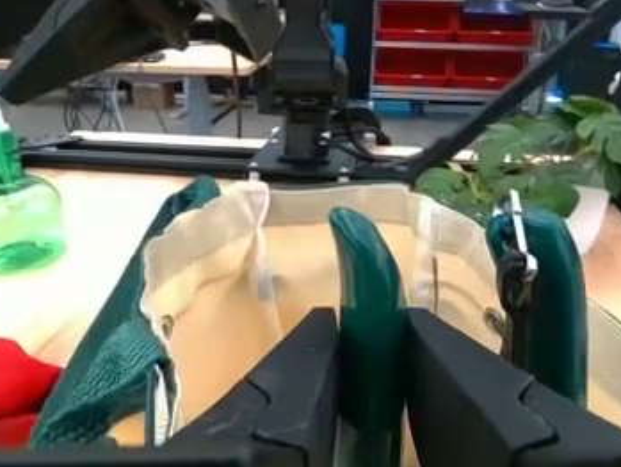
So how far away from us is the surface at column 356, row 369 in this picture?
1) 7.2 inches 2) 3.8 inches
2
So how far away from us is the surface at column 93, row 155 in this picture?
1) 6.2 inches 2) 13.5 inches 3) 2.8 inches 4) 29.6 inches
4
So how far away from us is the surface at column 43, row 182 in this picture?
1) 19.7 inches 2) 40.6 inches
1
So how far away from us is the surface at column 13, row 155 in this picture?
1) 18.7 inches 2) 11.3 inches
1
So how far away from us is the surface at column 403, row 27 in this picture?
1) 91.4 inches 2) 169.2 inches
2
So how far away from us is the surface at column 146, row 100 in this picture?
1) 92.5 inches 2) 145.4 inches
2
